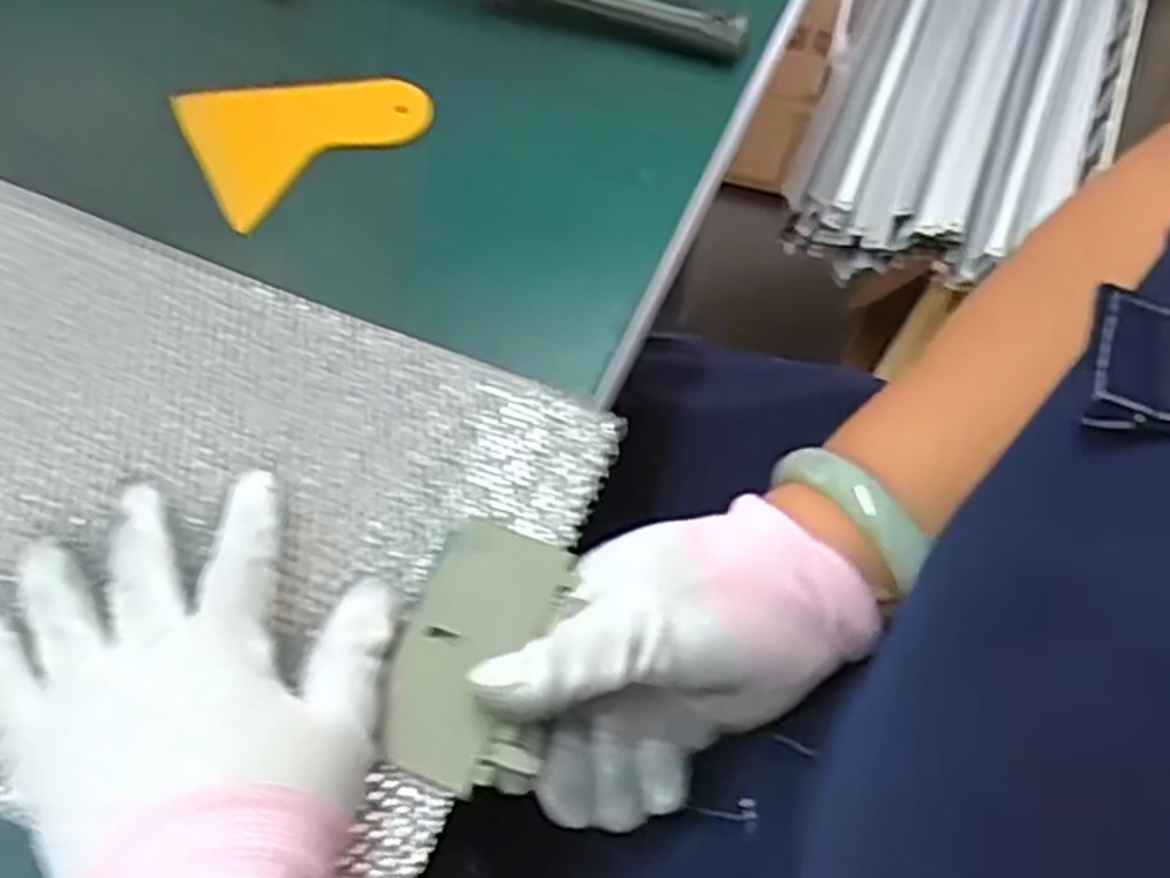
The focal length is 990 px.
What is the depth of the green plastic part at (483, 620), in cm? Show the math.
Endpoints: (499, 523), (453, 796)
Real size: about 9.1 cm
Apparent size = sqrt((499 - 453)^2 + (796 - 523)^2) = 277 px
Depth = focal length * real size / apparent size = 990 * 9.1 / 277 = 32.5 cm
